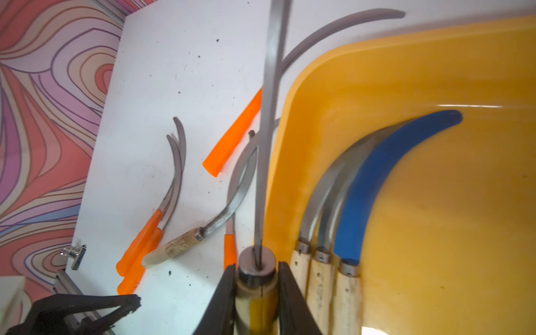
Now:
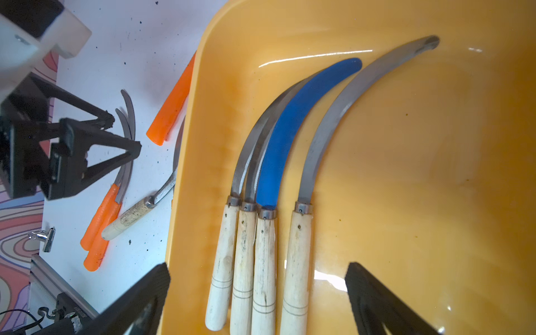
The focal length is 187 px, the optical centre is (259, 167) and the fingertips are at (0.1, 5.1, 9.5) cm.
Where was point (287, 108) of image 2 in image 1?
[372, 155]
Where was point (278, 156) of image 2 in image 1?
[363, 206]
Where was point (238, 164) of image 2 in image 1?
[308, 207]
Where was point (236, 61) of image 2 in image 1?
[316, 105]
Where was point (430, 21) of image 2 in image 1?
out of view
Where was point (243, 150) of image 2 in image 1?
[314, 193]
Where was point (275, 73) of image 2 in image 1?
[351, 119]
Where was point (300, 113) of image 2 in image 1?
[390, 161]
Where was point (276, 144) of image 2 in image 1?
[361, 193]
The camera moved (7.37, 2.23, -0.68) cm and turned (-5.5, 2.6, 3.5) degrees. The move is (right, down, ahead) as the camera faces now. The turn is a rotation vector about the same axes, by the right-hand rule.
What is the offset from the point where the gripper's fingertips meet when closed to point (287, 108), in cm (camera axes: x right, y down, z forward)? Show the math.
In image 1: (372, 155)
Lens distortion: small
With the camera's turn undone = (372, 155) rotated by (5.5, -2.6, -3.5) degrees = (361, 131)
Disparity in x = 361 - 287 = 74 px
Pixels from centre = 361 - 259 = 102 px
Depth = (focal length * move right - pixels from centre * move ahead) / disparity = (187 * 7.37 - 102 * (-0.68)) / 74 = (1378.19 - (-69.36)) / 74 = 1447.55 / 74 = 19.6 cm
Right of the camera ≈ 2.9 cm
Down from the camera ≈ -5.7 cm
Offset = (right, down, depth) - fingertips = (2.9, -5.7, 19.6) - (0.1, 5.1, 9.5) = (2.8, -10.8, 10.1) cm
Would the fingertips close on that exact spot? no
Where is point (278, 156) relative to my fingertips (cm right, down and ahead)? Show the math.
In image 1: (363, 206)
Lens distortion: small
With the camera's turn undone = (363, 206) rotated by (5.5, -2.6, -3.5) degrees = (352, 181)
Disparity in x = 352 - 278 = 74 px
Pixels from centre = 352 - 259 = 93 px
Depth = (focal length * move right - pixels from centre * move ahead) / disparity = (187 * 7.37 - 93 * (-0.68)) / 74 = (1378.19 - (-63.24)) / 74 = 1441.43 / 74 = 19.5 cm
Right of the camera = (x - centre x) * depth / focal length = (278 - 259) * 19.5 / 187 = 2.0 cm
Down from the camera = (y - centre y) * depth / focal length = (156 - 167) * 19.5 / 187 = -1.1 cm
Offset = (right, down, depth) - fingertips = (2.0, -1.1, 19.5) - (0.1, 5.1, 9.5) = (1.9, -6.2, 10.0) cm
Would the fingertips close on that exact spot? no
